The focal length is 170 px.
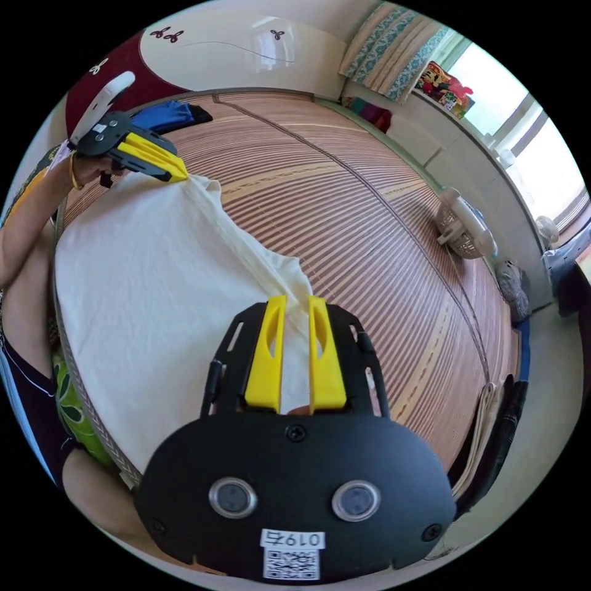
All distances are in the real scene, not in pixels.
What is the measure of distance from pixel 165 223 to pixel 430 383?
0.70m

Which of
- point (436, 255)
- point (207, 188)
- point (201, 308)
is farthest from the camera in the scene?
point (436, 255)

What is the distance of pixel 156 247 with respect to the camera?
0.25m

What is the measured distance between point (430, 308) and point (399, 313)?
5.90 inches

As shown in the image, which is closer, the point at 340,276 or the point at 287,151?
the point at 340,276

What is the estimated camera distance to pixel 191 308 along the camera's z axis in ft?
0.82

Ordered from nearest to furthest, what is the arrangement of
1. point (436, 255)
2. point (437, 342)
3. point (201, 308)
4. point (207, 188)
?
point (201, 308)
point (207, 188)
point (437, 342)
point (436, 255)

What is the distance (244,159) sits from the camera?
389 mm

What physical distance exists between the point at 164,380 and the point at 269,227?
342 millimetres

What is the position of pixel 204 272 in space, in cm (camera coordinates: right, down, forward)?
(-15.9, -4.7, 26.8)

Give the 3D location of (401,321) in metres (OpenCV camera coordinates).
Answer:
(0.245, 0.050, 0.361)

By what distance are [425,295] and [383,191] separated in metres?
0.43

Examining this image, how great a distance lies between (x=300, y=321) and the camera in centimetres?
28.0

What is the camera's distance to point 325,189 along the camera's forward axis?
0.43m

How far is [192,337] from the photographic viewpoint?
23.8 centimetres

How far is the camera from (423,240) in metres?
0.54

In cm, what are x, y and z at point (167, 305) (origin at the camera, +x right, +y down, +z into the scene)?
(-21.6, 1.0, 24.0)

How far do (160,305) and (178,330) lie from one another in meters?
0.06

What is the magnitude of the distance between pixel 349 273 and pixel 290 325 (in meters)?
0.17

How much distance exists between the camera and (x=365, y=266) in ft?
1.25

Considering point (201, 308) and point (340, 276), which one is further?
point (340, 276)

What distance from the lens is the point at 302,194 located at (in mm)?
394

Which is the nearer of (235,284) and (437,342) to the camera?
(235,284)
